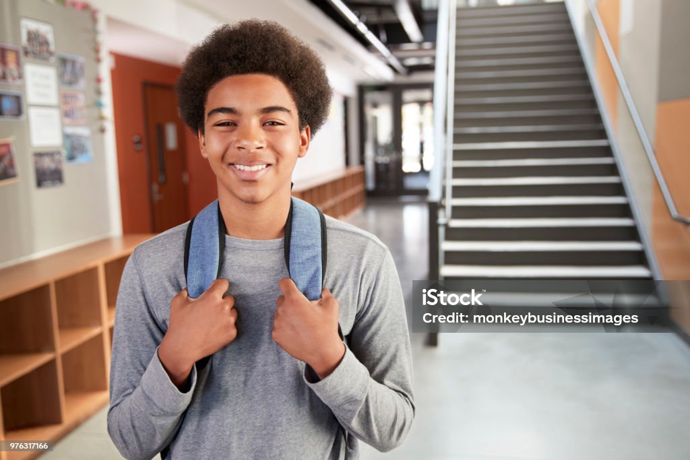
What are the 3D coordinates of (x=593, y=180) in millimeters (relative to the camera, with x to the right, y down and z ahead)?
(2394, -473, 5754)

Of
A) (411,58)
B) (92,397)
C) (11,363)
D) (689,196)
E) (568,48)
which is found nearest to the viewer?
(11,363)

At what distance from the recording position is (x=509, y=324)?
16.3 ft

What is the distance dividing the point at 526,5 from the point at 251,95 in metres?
8.55

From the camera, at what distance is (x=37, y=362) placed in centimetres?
294

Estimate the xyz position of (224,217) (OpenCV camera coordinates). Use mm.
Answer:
(-212, -22, 1049)

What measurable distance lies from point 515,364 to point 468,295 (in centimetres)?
97

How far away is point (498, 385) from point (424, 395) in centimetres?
50

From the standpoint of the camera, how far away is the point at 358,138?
49.3ft

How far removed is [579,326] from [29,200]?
4.11 meters

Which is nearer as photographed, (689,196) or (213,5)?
(689,196)

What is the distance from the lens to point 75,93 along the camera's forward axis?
153 inches

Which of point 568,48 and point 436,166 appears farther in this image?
point 568,48

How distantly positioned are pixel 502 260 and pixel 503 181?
3.47 feet

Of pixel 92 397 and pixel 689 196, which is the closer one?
pixel 92 397

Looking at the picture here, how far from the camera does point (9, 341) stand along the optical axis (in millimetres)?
3082

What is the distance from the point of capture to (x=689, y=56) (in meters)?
4.20

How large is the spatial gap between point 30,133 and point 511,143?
15.4ft

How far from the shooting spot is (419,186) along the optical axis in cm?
1532

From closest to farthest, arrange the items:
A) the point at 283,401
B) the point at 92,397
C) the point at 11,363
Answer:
the point at 283,401 → the point at 11,363 → the point at 92,397

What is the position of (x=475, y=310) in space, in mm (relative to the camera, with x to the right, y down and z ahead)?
(1095, 679, 5027)

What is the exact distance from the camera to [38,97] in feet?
11.6

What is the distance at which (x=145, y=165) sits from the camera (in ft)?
21.0
